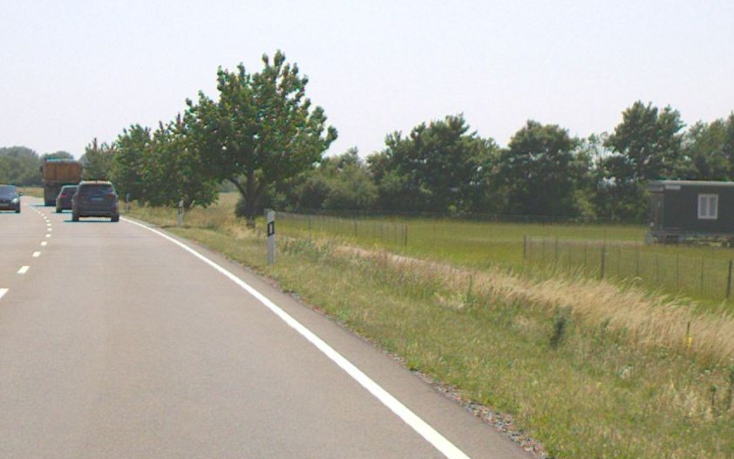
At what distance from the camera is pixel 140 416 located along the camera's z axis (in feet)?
62.6

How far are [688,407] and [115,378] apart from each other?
442 centimetres

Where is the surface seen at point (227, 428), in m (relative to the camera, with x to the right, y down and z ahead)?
(-0.86, 1.22, 18.33)

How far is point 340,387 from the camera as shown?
22.2 m

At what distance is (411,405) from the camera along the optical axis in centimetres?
2046

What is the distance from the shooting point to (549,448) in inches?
692

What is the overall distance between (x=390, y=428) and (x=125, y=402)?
103 inches

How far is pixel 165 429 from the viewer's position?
59.8 feet

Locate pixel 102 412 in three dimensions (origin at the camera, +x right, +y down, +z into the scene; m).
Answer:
(-1.72, 1.18, 19.41)

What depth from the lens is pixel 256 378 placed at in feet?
75.8

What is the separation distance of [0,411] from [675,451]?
4.74 m

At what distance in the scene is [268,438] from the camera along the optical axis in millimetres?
17675

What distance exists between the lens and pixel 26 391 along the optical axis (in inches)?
841

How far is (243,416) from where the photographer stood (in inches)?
756

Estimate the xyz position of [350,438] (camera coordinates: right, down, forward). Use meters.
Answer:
(-0.09, 1.23, 17.77)
